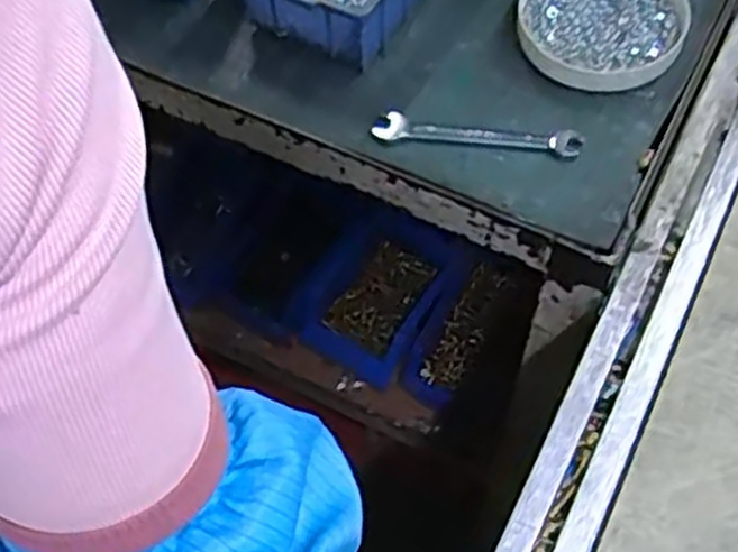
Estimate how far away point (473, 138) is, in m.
0.515
